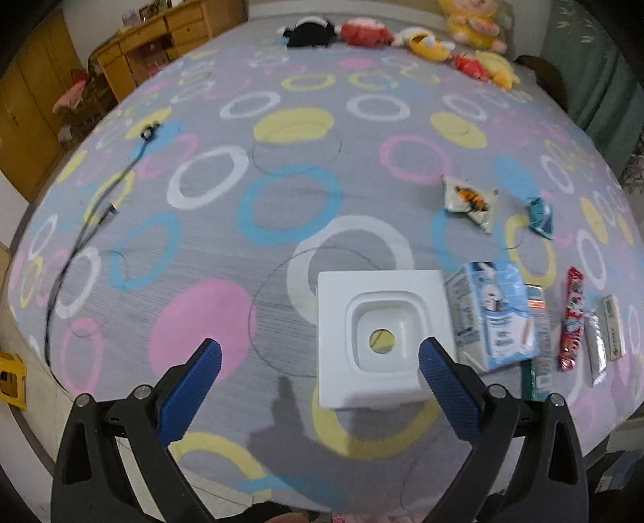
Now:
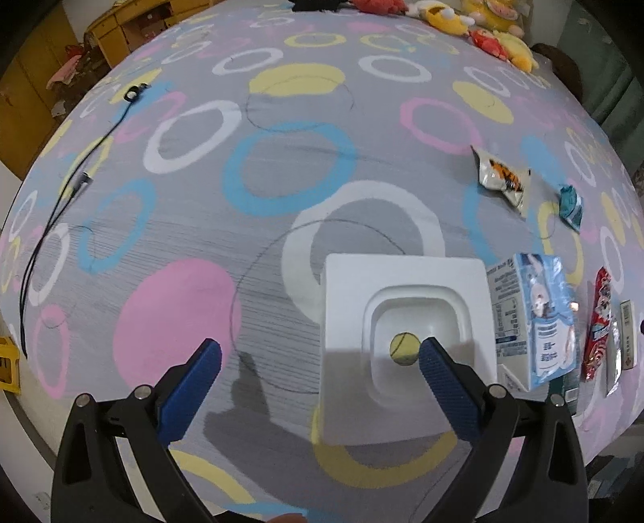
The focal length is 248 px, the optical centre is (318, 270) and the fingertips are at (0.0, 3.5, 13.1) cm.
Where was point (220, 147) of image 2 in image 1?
[233, 189]
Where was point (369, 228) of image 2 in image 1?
[352, 252]
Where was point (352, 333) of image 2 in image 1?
[338, 330]
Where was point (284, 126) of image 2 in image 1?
[284, 171]
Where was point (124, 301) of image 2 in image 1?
[158, 313]
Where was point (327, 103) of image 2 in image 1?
[318, 148]
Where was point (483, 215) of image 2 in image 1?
[449, 234]
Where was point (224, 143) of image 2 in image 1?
[236, 185]
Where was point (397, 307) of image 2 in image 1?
[373, 309]
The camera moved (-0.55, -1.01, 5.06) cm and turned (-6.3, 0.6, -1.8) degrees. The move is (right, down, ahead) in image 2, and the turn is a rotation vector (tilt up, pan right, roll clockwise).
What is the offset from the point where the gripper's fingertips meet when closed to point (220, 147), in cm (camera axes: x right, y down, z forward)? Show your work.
Match in image 1: (233, 189)
Lens distortion: too large to triangulate
Estimated depth ≈ 18.8 cm
Right of the camera ≈ -8.7 cm
Down from the camera ≈ -10.9 cm
Offset = (right, down, depth) - fingertips = (-8.7, -10.9, 18.8) - (0.0, 3.5, 13.1) = (-8.7, -14.4, 5.7) cm
Between the fingers? no
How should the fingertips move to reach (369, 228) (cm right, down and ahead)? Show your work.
Match in image 1: (352, 252)
Lens distortion: small
Without the rotation = (352, 252) rotated by (6.3, -0.6, 1.8) degrees = (351, 225)
Parallax in x = 351 - 369 = -18 px
Pixels from centre = 351 - 318 = 33 px
Depth = (focal length * move right - pixels from centre * move ahead) / parallax = (248 * (-0.55) - 33 * 5.06) / (-18) = (-136.4 - 166.98) / (-18) = -303.38 / (-18) = 16.9 cm
Right of the camera = (x - centre x) * depth / focal length = (369 - 318) * 16.9 / 248 = 3.5 cm
Down from the camera = (y - centre y) * depth / focal length = (228 - 270) * 16.9 / 248 = -2.9 cm
Offset = (right, down, depth) - fingertips = (3.5, -2.9, 16.9) - (0.0, 3.5, 13.1) = (3.5, -6.4, 3.8) cm
Between the fingers? no
